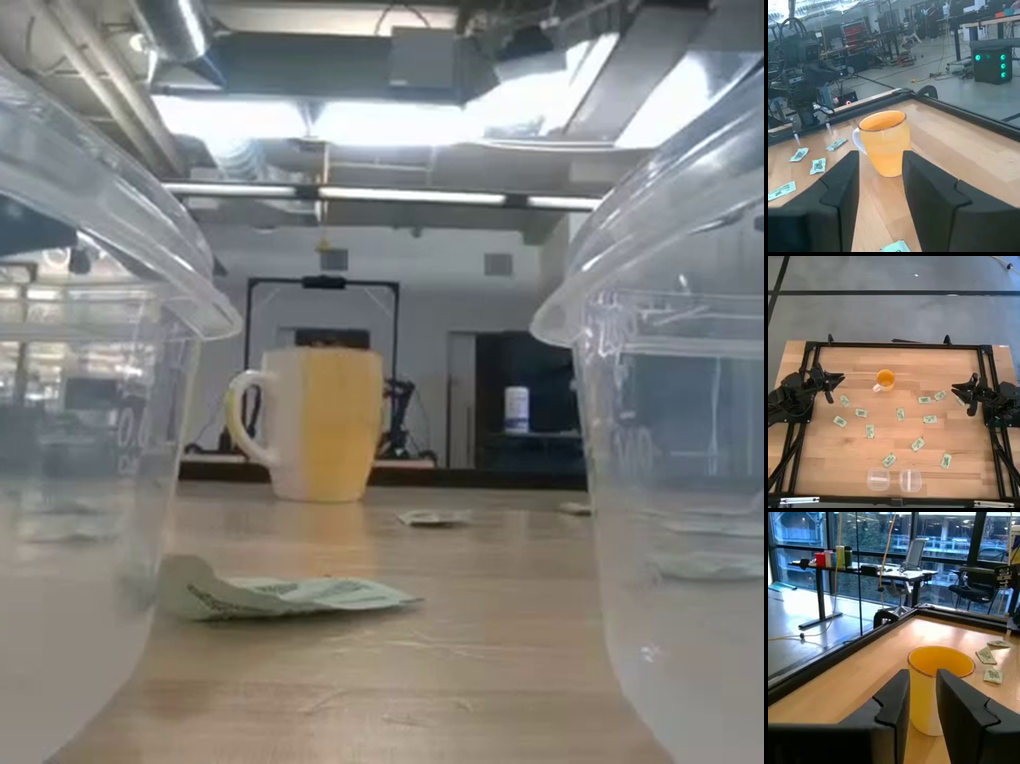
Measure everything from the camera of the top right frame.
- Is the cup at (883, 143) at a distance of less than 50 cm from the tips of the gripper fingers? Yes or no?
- yes
